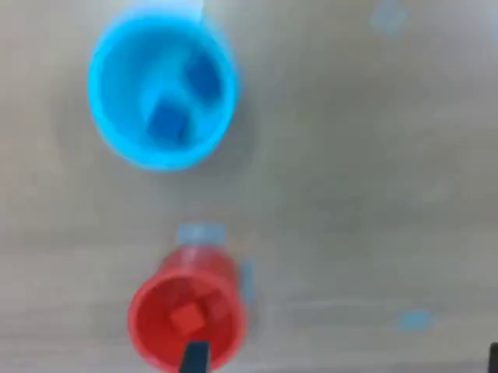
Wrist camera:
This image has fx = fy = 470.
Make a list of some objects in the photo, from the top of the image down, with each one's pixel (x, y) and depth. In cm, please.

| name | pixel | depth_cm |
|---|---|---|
| blue tape piece | [389, 18] | 37.7 |
| blue cup | [163, 86] | 39.2 |
| blue tape piece | [203, 233] | 43.9 |
| blue tape piece | [247, 268] | 45.0 |
| red cup | [194, 294] | 45.1 |
| blue tape piece | [419, 319] | 46.3 |

